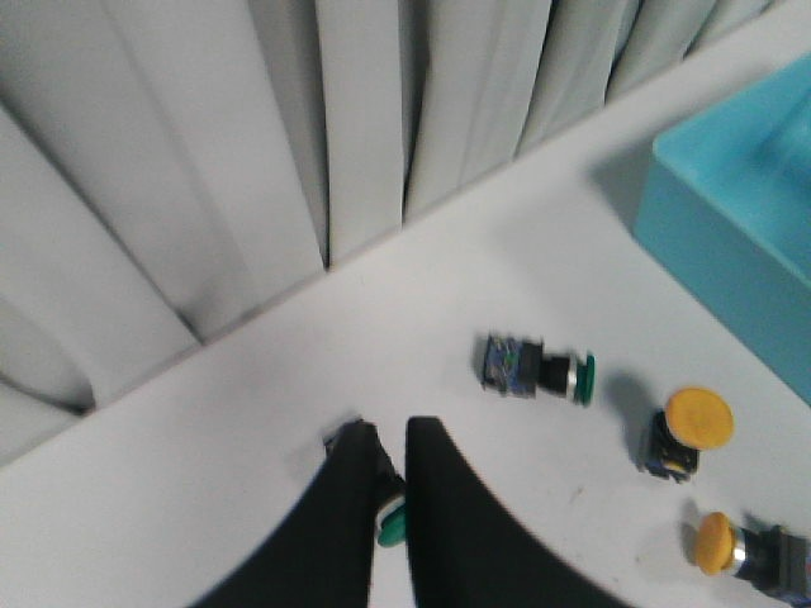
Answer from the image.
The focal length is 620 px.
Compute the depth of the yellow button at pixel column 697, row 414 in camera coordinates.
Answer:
0.371 meters
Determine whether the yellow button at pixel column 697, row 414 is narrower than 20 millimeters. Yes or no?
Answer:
No
